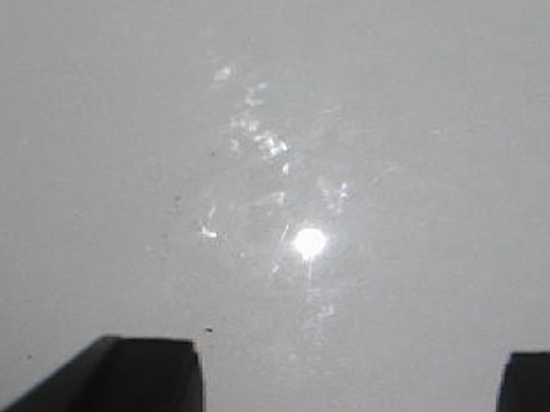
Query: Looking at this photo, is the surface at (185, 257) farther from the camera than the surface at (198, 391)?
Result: yes
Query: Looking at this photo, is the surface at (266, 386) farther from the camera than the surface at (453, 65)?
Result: no
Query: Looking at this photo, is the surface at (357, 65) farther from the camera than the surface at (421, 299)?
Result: yes
